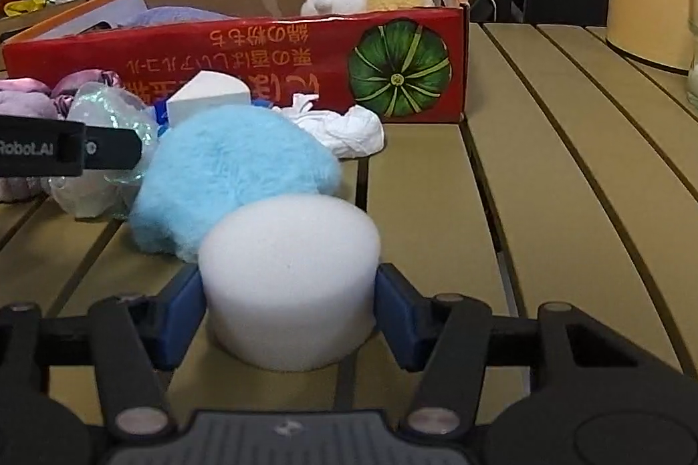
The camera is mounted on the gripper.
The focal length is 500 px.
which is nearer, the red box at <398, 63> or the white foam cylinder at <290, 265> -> the white foam cylinder
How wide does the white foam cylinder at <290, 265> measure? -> about 4.6 centimeters
